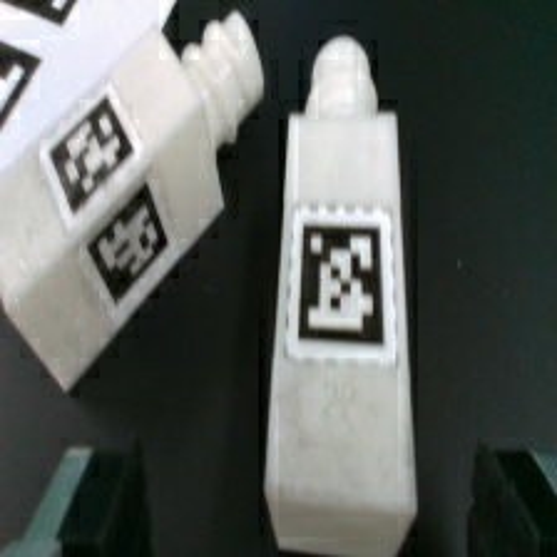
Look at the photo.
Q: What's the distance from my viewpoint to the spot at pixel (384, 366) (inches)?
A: 3in.
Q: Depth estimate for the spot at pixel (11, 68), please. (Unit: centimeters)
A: 18cm.
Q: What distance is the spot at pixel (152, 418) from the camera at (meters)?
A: 0.12m.
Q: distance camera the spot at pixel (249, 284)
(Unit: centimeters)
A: 14cm.
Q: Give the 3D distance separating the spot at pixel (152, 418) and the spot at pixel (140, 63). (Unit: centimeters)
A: 6cm.
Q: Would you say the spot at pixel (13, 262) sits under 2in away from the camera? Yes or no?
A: No.
